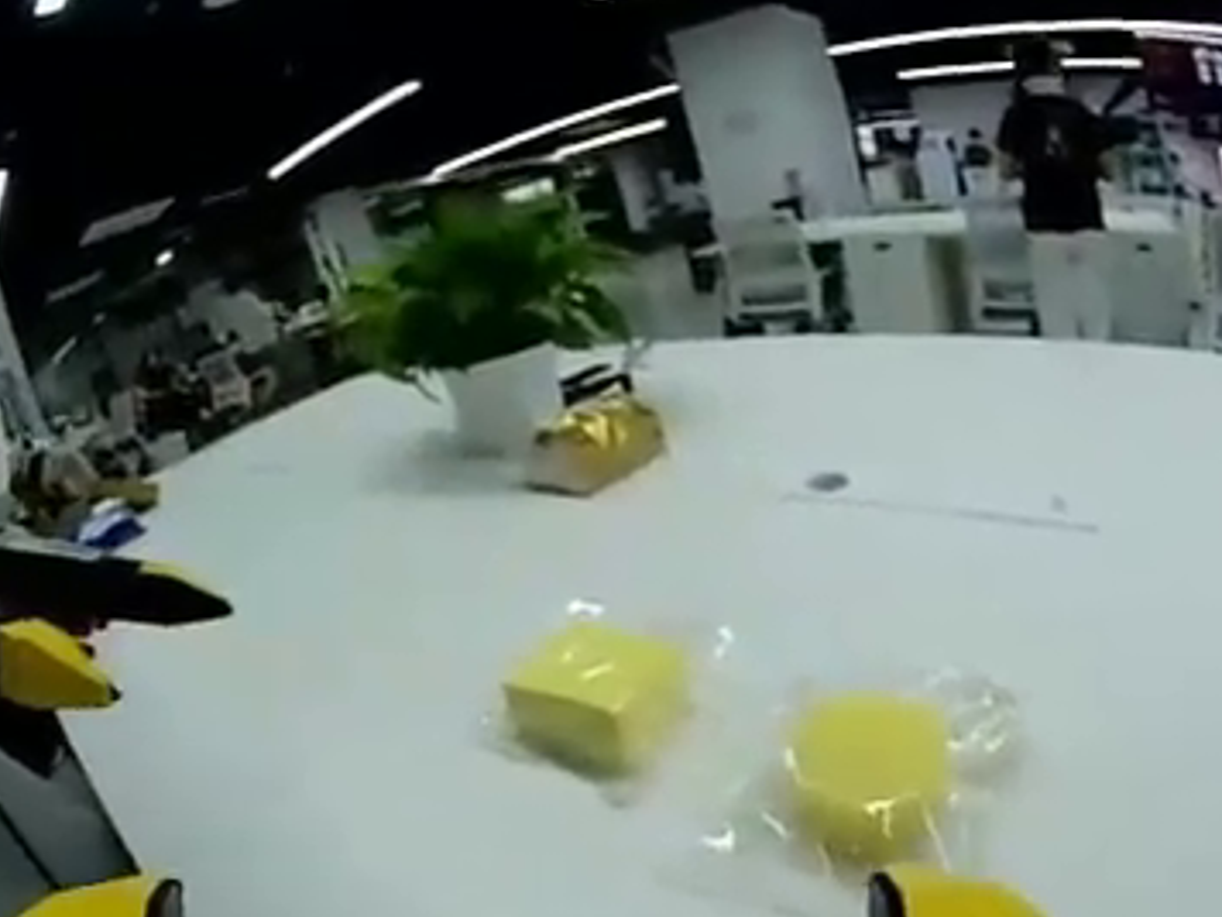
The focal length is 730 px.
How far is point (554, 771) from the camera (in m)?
0.39
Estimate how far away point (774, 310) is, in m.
3.24
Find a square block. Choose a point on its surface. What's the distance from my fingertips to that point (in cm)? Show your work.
Where the fingertips would meet: at (581, 865), depth ≈ 12.8 cm
Square block: at (598, 692), depth ≈ 37.4 cm
Forward = object depth - fingertip depth = 37.4 - 12.8 = 24.6 cm
Right of the fingertips ≈ 2.9 cm
Down from the fingertips ≈ 0.9 cm
Straight-line distance = √(forward² + right² + down²) = √(24.6² + 2.9² + 0.9²) = 24.8 cm
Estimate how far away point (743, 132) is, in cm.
467.9
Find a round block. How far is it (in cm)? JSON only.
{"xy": [866, 771], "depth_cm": 27.5}
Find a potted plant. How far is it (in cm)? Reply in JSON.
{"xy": [492, 293], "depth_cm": 81.5}
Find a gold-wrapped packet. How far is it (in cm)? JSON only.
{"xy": [598, 444], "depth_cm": 73.0}
